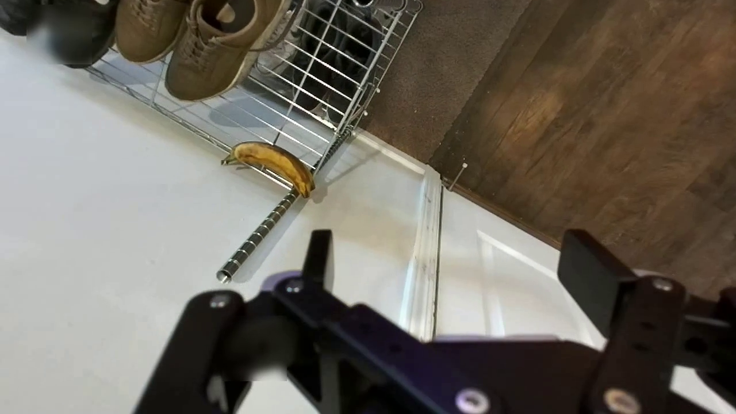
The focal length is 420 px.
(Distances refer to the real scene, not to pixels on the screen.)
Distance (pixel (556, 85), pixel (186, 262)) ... 114.9 cm
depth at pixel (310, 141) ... 111.5 cm
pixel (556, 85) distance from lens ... 126.4 cm
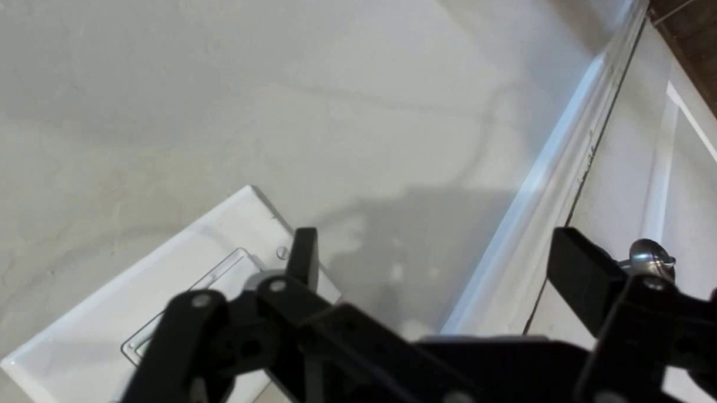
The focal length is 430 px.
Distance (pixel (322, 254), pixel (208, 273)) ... 6.7 cm
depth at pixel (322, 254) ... 24.6 cm
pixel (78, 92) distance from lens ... 19.9 cm
